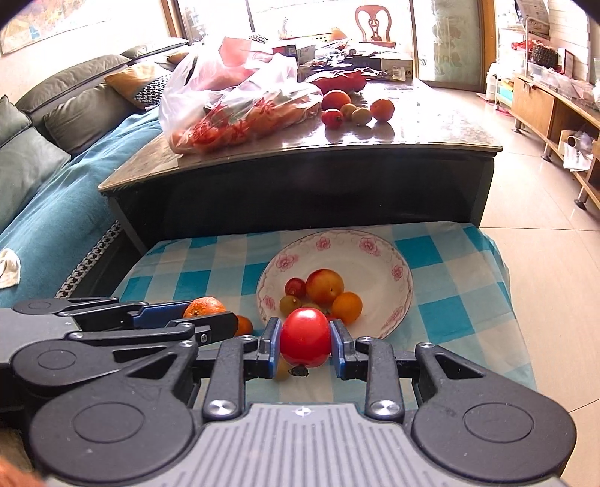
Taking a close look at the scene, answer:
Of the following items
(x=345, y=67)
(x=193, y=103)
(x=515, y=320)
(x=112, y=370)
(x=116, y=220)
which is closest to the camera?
(x=112, y=370)

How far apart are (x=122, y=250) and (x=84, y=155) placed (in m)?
0.473

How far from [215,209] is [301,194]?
0.469ft

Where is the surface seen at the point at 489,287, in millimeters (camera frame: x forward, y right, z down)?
(290, 233, 33)

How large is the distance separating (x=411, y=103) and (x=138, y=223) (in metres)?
0.551

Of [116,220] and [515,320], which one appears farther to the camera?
[116,220]

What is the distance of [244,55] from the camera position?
54.9cm

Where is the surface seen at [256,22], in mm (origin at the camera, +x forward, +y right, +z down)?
(1830, -420, -2173)

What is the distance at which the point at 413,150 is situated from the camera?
30.3 cm

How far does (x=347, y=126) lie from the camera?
0.353 meters

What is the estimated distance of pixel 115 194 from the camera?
0.409 metres

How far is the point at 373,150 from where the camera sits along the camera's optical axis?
31.2 cm

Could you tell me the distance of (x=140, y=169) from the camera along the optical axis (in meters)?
0.398

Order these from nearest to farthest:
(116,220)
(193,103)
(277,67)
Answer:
(193,103)
(277,67)
(116,220)

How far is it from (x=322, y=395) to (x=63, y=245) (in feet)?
1.586

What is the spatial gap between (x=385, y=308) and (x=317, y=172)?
0.193 m

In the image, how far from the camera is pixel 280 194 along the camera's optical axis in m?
0.390

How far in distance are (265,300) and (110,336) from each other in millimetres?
234

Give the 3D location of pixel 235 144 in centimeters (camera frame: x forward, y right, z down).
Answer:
(36.0, -9.4, -16.3)

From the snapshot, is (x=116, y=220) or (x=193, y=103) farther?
(x=116, y=220)

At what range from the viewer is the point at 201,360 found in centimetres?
8.6

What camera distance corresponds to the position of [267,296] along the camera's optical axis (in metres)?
0.335

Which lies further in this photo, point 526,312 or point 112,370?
point 526,312
